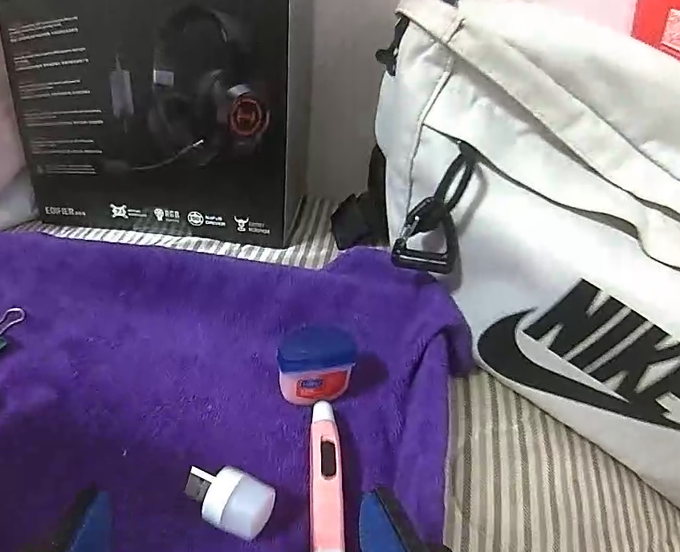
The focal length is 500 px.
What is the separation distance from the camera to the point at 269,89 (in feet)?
0.96

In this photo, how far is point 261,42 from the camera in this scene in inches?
10.78

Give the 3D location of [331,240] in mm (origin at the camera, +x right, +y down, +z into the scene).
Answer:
(-6, -27, 379)

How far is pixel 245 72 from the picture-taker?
0.935ft

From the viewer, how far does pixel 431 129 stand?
0.766 ft

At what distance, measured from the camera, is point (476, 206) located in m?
0.23

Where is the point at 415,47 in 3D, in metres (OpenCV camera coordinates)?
(0.042, -0.114, 0.227)

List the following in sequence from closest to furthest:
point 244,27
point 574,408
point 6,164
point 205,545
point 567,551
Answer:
point 205,545, point 567,551, point 574,408, point 244,27, point 6,164

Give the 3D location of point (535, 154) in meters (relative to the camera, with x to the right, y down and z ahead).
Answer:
(0.095, -0.061, 0.221)

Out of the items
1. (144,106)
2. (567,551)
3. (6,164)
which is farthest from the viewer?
(6,164)

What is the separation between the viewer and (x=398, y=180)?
0.26 metres

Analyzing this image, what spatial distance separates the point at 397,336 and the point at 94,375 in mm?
160

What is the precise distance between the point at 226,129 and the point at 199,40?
63 mm

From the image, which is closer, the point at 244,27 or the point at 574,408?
the point at 574,408

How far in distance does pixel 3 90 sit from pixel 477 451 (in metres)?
0.40

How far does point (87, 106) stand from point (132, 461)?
0.25 m

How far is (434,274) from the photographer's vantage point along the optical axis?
259 mm

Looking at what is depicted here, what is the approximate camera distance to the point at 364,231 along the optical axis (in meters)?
0.37

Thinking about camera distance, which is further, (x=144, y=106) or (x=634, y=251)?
(x=144, y=106)

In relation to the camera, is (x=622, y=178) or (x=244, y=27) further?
(x=244, y=27)

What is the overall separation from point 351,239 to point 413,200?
0.385 ft

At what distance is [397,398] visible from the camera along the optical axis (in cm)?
23.8

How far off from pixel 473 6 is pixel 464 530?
0.25m
